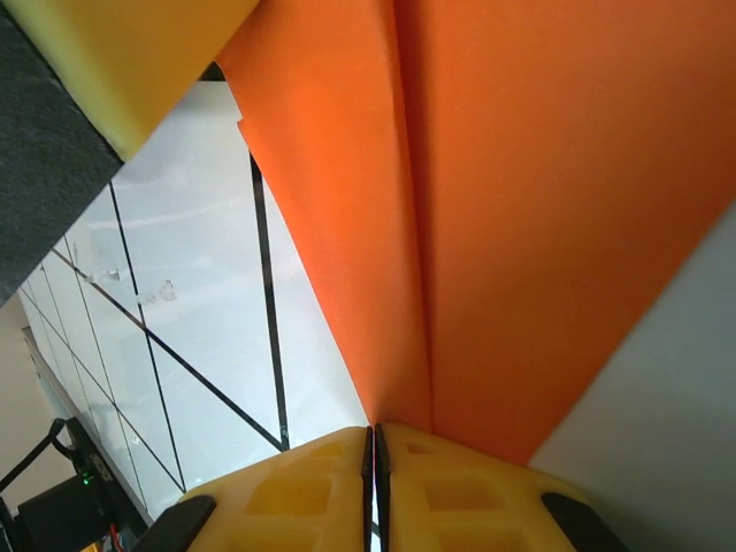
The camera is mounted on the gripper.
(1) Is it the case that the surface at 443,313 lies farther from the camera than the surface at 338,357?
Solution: Nope
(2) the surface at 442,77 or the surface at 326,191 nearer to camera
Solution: The surface at 442,77
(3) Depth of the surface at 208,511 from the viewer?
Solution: 6.0 cm
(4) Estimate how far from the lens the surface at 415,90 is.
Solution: 6.4 cm
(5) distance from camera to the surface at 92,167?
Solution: 6.3 cm
